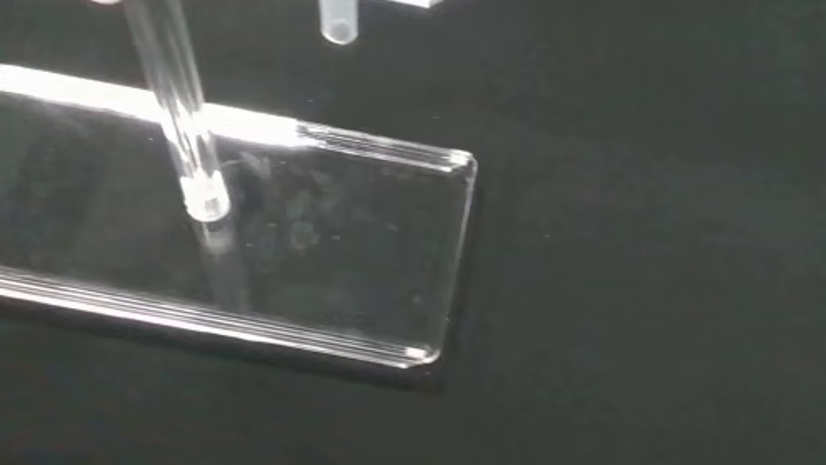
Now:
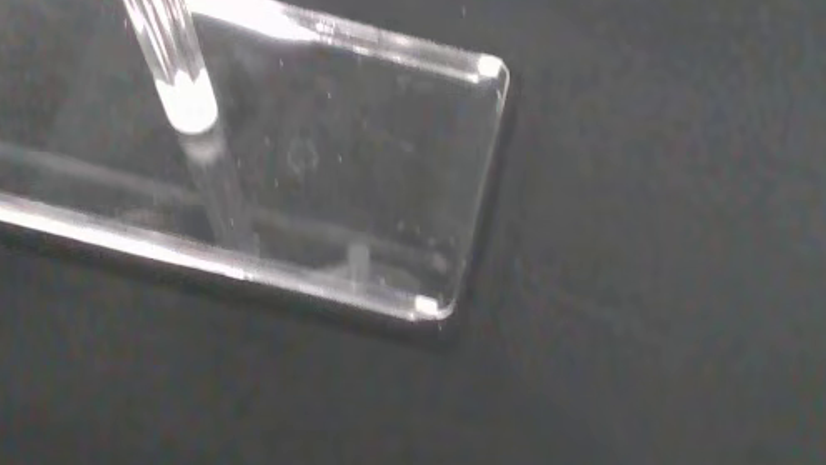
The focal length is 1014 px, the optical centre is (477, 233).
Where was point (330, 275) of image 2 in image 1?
[330, 333]
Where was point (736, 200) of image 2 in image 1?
[679, 256]
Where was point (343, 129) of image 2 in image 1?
[337, 214]
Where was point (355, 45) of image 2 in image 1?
[345, 148]
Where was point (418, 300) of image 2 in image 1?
[408, 351]
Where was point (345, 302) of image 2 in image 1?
[345, 356]
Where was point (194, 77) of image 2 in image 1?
[210, 175]
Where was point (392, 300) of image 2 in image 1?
[385, 352]
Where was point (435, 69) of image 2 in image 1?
[413, 163]
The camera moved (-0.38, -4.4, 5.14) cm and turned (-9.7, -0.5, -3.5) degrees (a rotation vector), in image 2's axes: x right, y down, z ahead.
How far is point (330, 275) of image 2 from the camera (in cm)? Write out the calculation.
In image 1: (330, 333)
Lens distortion: small
Without the rotation = (330, 333) rotated by (9.7, 0.5, 3.5) degrees = (339, 152)
Disparity in y = 152 - 275 = -123 px
Pixels from centre = 152 - 233 = -81 px
Depth = (focal length * move down - pixels from centre * move ahead) / disparity = (1014 * (-4.4) - (-81) * 5.14) / (-123) = (-4461.6 - (-416.34)) / (-123) = -4045.26 / (-123) = 32.9 cm
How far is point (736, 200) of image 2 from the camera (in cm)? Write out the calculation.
In image 1: (679, 256)
Lens distortion: small
Without the rotation = (679, 256) rotated by (9.7, 0.5, 3.5) degrees = (694, 96)
Disparity in y = 96 - 200 = -104 px
Pixels from centre = 96 - 233 = -137 px
Depth = (focal length * move down - pixels from centre * move ahead) / disparity = (1014 * (-4.4) - (-137) * 5.14) / (-104) = (-4461.6 - (-704.18)) / (-104) = -3757.42 / (-104) = 36.1 cm
